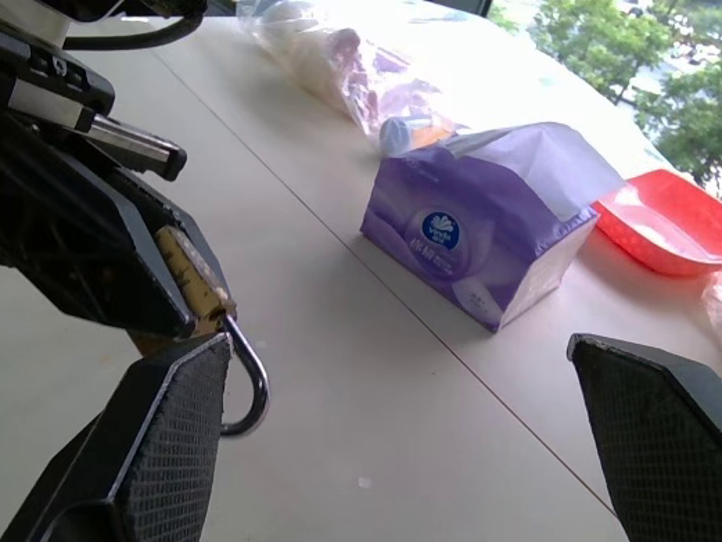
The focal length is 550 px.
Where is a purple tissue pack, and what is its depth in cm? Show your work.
Location: (484, 214)
Endpoints: (427, 281), (545, 124)
Size in pixels = sqrt((545 - 427)**2 + (281 - 124)**2) = 196 px
Physical size ~ 11.3 cm
Depth = focal length * physical size / size in pixels = 550 * 11.3 / 196 = 31.7 cm
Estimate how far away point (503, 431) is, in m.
0.285
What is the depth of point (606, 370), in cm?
8.7
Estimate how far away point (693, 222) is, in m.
0.463
